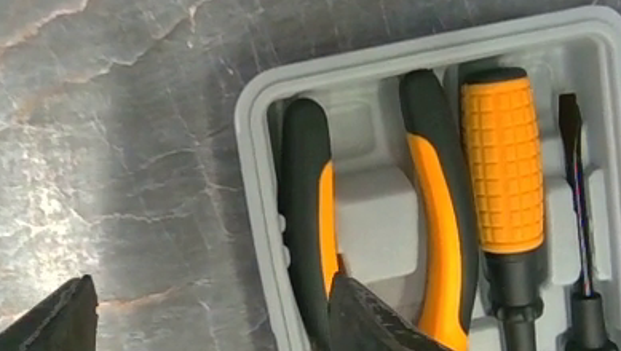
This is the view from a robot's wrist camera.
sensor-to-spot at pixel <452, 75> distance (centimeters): 22.6
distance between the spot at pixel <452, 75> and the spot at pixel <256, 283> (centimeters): 9.1
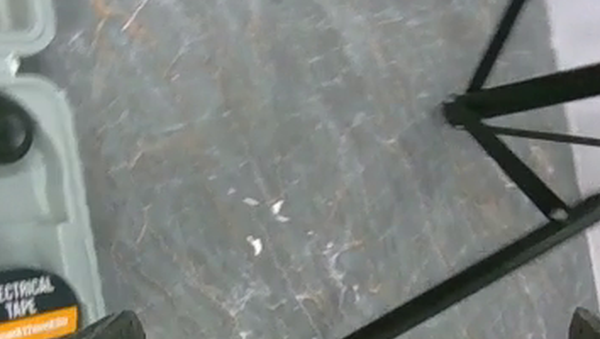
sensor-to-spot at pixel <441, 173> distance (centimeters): 48.8
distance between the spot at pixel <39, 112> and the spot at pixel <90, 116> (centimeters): 3.8
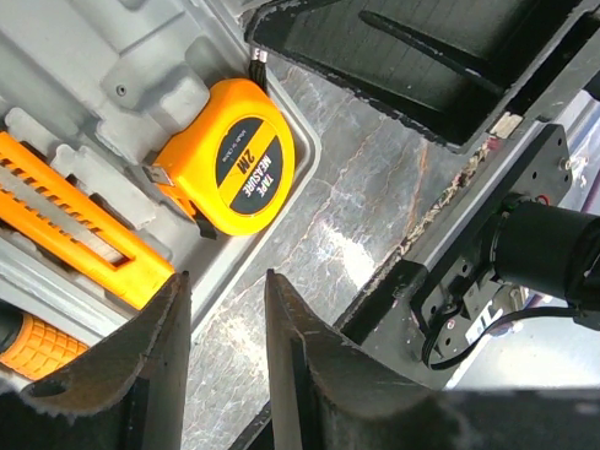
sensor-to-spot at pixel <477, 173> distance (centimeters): 40.2
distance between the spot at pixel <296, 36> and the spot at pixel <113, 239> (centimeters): 9.9
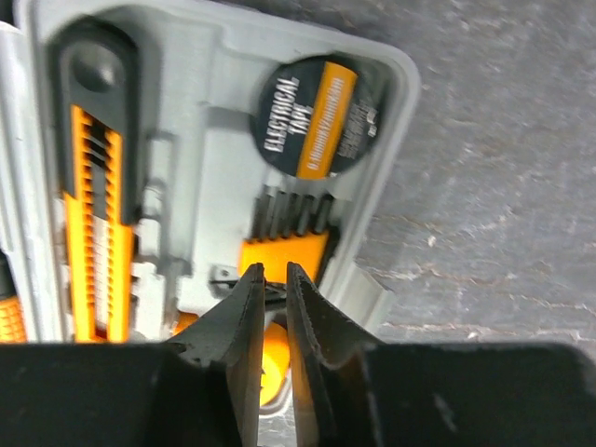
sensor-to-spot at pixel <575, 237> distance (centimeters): 20.0
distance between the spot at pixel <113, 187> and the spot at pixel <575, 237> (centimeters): 21.0
